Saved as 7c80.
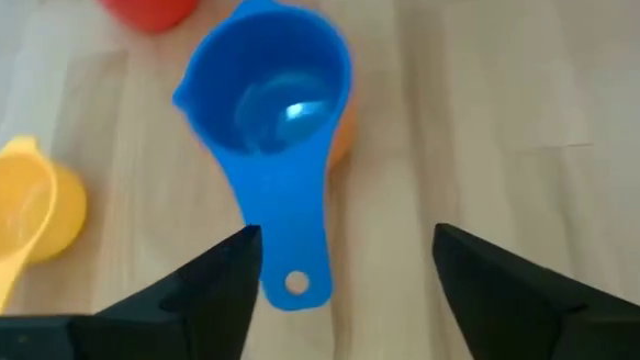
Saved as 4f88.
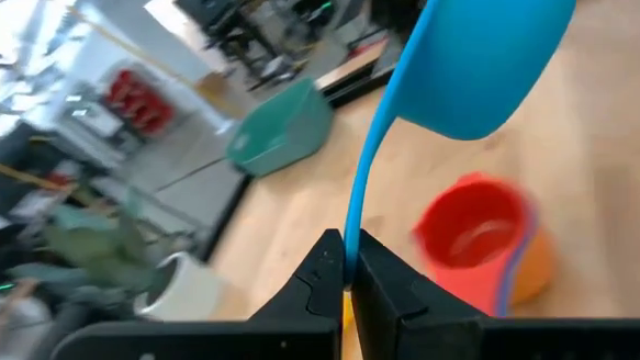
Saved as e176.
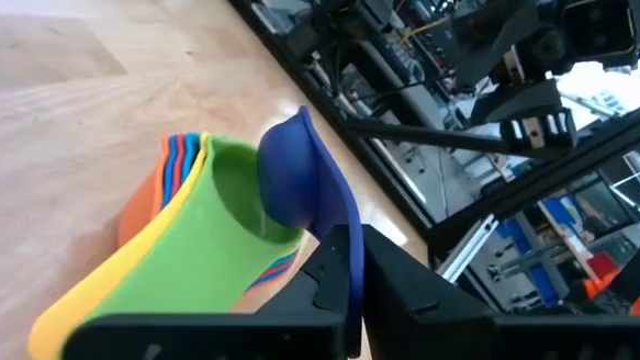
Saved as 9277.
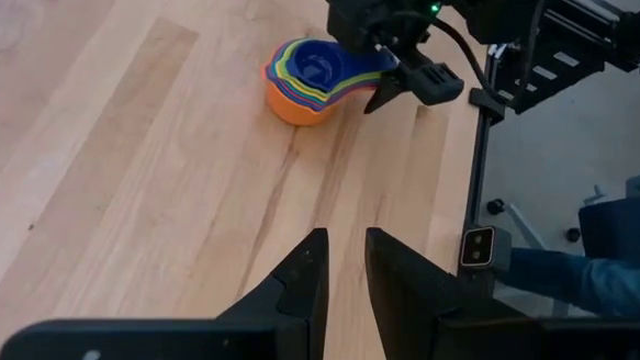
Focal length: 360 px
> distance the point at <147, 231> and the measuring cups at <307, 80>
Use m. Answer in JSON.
{"answer_m": 0.21}
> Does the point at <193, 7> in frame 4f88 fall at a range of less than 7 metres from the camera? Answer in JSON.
{"answer": true}
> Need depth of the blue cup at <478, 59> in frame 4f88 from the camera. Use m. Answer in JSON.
{"answer_m": 0.11}
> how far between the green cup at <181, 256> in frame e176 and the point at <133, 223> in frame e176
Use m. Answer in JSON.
{"answer_m": 0.07}
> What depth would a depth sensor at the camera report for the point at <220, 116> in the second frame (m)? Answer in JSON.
{"answer_m": 4.76}
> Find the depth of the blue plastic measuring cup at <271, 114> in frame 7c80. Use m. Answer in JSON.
{"answer_m": 0.20}
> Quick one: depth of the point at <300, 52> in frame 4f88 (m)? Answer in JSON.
{"answer_m": 4.15}
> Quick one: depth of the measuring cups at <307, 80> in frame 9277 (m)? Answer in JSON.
{"answer_m": 0.35}
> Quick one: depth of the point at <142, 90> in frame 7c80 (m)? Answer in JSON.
{"answer_m": 0.24}
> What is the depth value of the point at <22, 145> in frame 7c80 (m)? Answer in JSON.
{"answer_m": 0.20}
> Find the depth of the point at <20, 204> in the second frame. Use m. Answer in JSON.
{"answer_m": 2.46}
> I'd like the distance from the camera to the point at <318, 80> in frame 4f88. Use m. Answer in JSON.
{"answer_m": 0.84}
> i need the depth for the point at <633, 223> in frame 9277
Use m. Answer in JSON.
{"answer_m": 0.91}
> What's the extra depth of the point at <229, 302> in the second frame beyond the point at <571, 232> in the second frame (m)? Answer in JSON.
{"answer_m": 0.23}
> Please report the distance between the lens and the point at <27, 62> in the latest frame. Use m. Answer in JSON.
{"answer_m": 0.34}
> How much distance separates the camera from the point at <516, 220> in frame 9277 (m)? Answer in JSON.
{"answer_m": 1.43}
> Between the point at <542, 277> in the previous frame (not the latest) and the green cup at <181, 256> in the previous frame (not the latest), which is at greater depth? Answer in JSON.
{"answer": "point at <542, 277> in the previous frame (not the latest)"}
